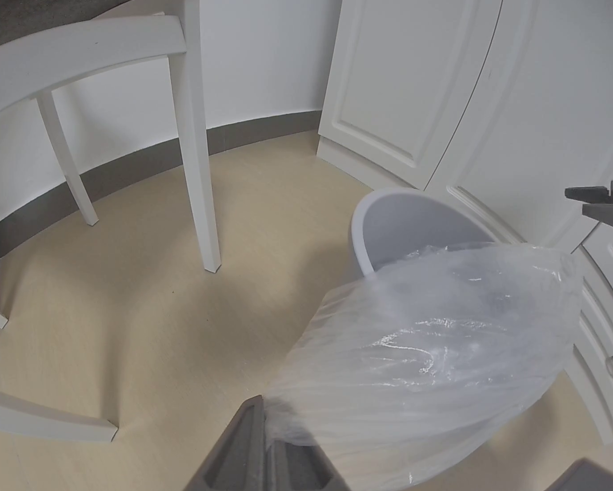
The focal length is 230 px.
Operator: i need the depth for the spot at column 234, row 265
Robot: The camera's distance to the spot at column 234, row 265 comes out to 43.7 centimeters.
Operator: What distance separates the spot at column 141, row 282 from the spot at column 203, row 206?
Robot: Between the spot at column 141, row 282 and the spot at column 203, row 206, the distance is 21.3 centimeters.
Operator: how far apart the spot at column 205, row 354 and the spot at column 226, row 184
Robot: In the real scene, the spot at column 205, row 354 and the spot at column 226, row 184 are separated by 47.7 centimeters, point to point.
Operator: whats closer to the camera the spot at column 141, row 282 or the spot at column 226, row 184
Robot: When the spot at column 141, row 282 and the spot at column 226, row 184 are compared by distance to the camera, the closer is the spot at column 141, row 282.
